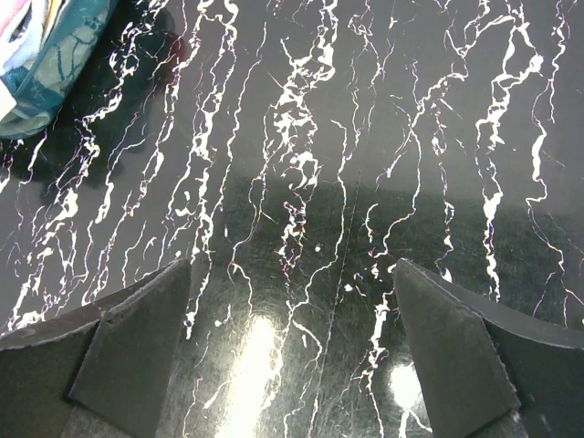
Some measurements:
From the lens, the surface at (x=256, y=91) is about 430 mm away.
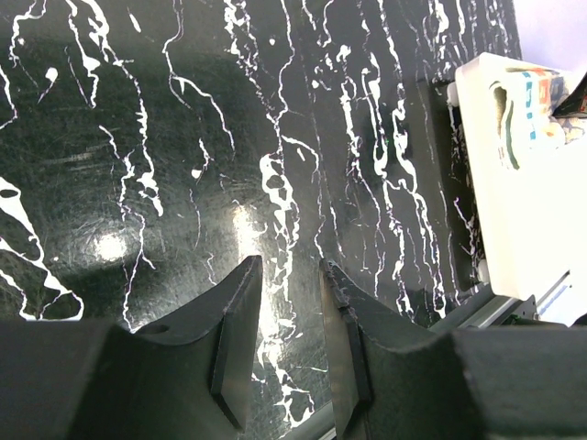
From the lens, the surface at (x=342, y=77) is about 321 mm away.
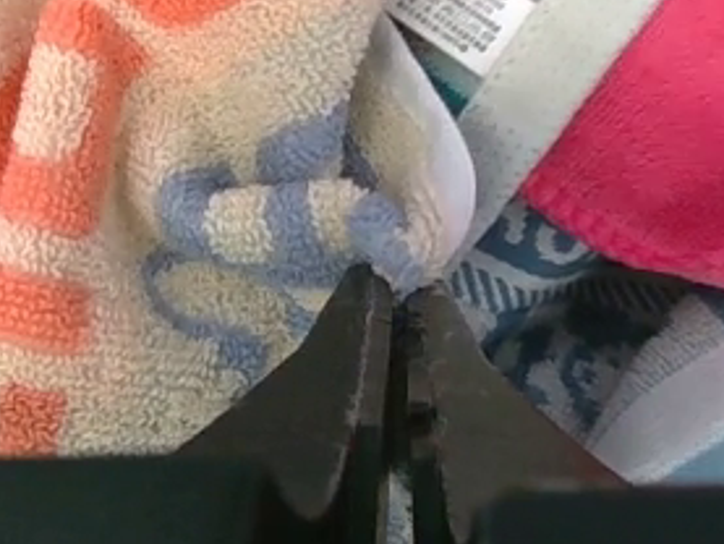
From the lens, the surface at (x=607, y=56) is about 158 mm away.
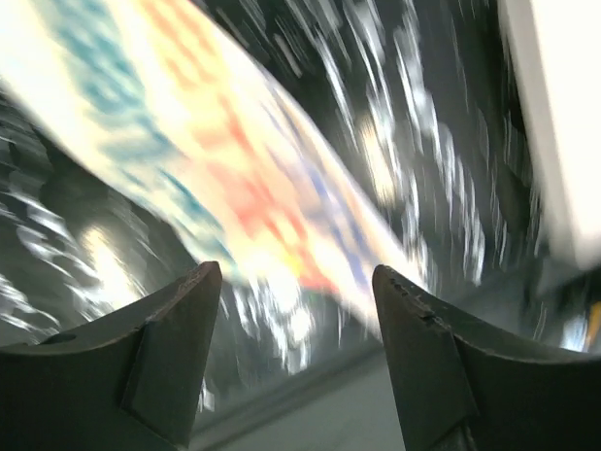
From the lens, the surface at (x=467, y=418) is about 67 mm away.
